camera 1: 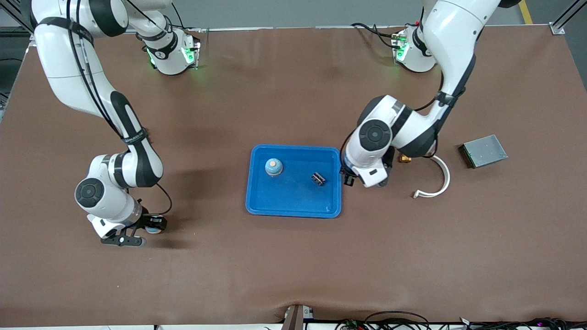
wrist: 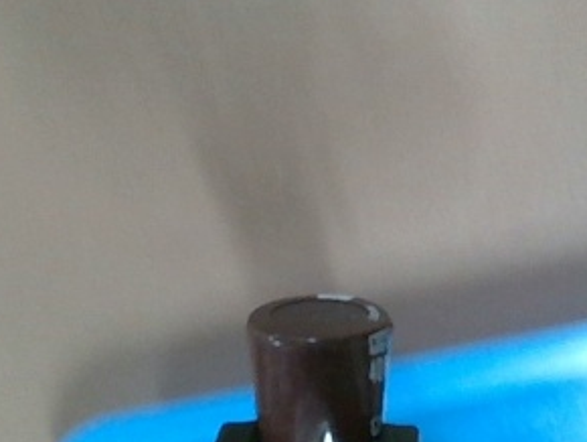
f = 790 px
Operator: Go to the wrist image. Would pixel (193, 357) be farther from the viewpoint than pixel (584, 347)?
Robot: Yes.
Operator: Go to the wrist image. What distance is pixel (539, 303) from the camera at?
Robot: About 243 mm from the camera.
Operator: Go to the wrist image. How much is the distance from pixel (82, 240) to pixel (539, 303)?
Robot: Roughly 152 mm in a straight line.
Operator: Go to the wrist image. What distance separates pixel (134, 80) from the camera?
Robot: I'd say 255 mm.
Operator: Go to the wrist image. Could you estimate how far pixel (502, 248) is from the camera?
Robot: Close to 242 mm.
